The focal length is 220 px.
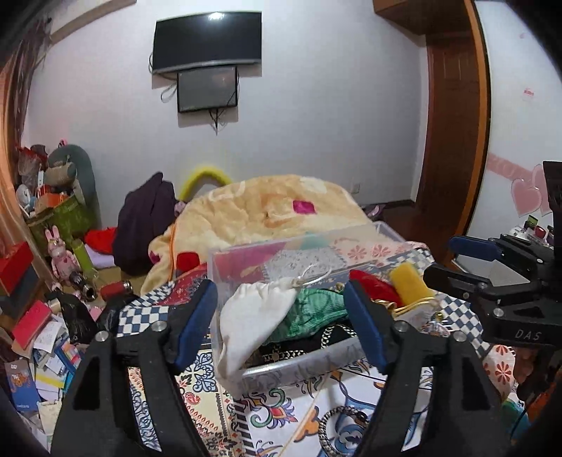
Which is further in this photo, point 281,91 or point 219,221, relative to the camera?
point 281,91

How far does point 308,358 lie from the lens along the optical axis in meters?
0.138

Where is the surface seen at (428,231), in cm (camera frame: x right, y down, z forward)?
(149.5, 4.2, 182.0)

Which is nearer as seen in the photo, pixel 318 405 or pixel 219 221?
pixel 318 405

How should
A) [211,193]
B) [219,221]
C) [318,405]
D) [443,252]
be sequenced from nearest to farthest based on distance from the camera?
[318,405] → [219,221] → [211,193] → [443,252]

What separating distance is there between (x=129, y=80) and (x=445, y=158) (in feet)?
9.039

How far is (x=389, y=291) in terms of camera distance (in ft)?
0.721

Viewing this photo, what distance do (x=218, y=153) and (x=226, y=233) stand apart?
92.5cm

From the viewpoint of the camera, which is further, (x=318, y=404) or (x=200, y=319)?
(x=318, y=404)

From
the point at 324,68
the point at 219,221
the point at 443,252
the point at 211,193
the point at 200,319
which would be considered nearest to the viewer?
the point at 200,319

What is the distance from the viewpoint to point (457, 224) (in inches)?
62.16

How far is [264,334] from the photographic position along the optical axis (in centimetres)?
13.9

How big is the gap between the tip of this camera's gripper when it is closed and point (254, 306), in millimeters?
54

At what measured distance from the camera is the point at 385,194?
2.052 metres

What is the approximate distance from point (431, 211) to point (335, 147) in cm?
129.6

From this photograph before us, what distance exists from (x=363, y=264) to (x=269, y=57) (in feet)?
4.938

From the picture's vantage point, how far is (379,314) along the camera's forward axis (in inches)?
3.21

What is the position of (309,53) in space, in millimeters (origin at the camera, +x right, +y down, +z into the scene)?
(213, -1281, 1207)

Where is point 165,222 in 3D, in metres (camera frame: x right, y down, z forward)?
(-0.421, -0.016, 0.709)

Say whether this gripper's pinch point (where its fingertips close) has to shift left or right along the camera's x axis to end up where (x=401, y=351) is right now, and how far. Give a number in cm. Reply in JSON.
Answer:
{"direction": "right", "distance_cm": 4.3}

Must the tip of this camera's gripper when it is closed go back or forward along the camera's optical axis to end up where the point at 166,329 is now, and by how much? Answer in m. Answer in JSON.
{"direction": "back", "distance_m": 0.062}

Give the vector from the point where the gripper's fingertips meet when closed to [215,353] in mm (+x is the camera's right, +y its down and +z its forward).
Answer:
(-49, 60, 5)

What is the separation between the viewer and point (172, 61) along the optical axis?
933 millimetres

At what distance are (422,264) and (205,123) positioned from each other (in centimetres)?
145.6

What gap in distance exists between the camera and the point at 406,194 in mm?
2159

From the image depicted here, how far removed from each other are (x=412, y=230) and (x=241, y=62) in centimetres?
200.7

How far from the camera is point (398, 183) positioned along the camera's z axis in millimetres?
2038
